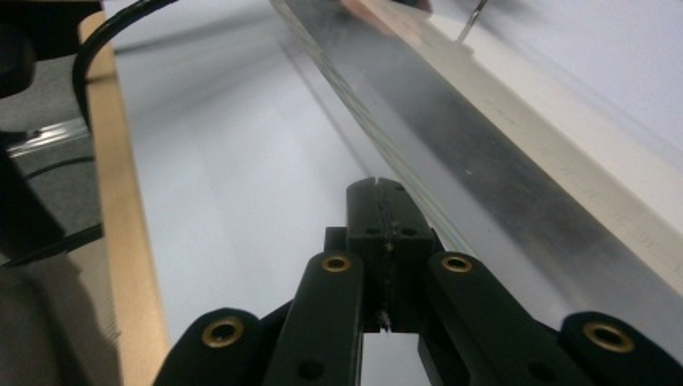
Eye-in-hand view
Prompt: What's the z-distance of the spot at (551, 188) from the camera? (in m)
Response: 0.213 metres

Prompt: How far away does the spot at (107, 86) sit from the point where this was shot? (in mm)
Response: 280 millimetres

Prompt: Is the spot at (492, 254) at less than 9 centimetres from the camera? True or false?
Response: false

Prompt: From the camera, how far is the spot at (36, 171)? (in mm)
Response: 900 millimetres

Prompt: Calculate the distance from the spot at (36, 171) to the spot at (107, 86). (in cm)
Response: 86.3 centimetres

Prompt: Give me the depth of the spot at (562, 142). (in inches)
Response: 9.2 inches

